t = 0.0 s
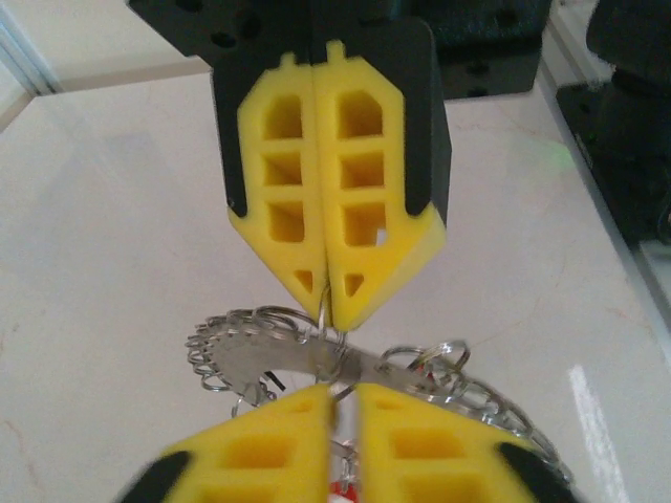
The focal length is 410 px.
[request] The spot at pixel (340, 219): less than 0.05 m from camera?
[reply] nope
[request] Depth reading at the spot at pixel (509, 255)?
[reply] 0.308 m
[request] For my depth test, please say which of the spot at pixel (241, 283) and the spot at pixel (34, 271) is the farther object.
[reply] the spot at pixel (34, 271)
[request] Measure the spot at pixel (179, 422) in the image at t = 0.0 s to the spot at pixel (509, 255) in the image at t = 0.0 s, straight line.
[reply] 0.260 m
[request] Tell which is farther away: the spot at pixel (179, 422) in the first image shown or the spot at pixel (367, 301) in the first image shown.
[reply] the spot at pixel (179, 422) in the first image shown
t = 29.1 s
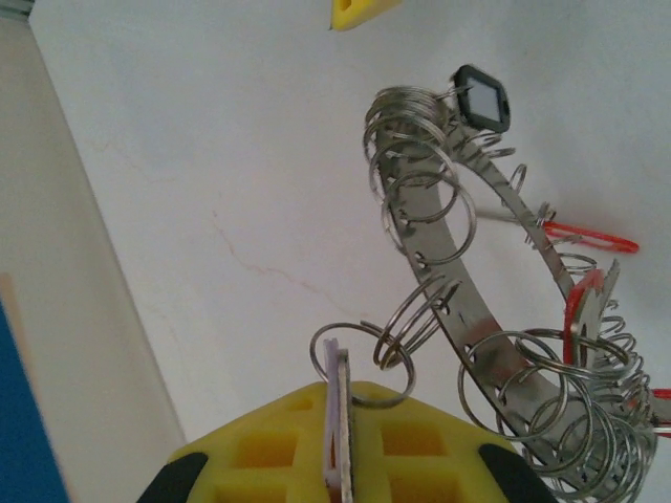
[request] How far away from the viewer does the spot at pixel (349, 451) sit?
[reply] 0.061 m
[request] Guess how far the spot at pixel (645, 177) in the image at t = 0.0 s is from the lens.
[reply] 0.319 m
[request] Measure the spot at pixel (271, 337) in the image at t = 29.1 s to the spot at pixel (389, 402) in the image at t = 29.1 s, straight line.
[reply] 0.339 m
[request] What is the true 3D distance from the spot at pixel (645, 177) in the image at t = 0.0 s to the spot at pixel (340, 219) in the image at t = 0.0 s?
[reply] 0.333 m
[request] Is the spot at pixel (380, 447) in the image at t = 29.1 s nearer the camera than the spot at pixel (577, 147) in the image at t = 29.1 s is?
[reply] yep
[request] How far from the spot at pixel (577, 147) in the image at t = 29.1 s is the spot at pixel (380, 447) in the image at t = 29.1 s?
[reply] 0.223 m
